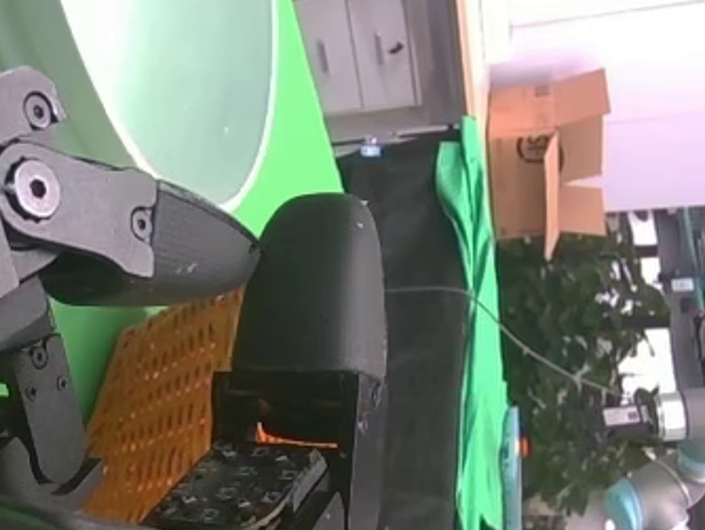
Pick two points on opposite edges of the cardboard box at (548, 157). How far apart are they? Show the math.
Actual span ~ 47.9 cm
Endpoints: (548, 85), (548, 256)
Span in the image = 256 - 85 = 171 px
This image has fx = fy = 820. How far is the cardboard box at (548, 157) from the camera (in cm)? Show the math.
Depth = focal length * actual span / span in the image = 820 * 47.9 / 171 = 229.7 cm
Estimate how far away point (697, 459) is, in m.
1.308
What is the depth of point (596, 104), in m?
2.243
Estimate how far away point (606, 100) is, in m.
2.244
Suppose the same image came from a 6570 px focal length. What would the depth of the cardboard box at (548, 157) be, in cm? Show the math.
Depth = focal length * actual span / span in the image = 6570 * 47.9 / 171 = 1840.4 cm
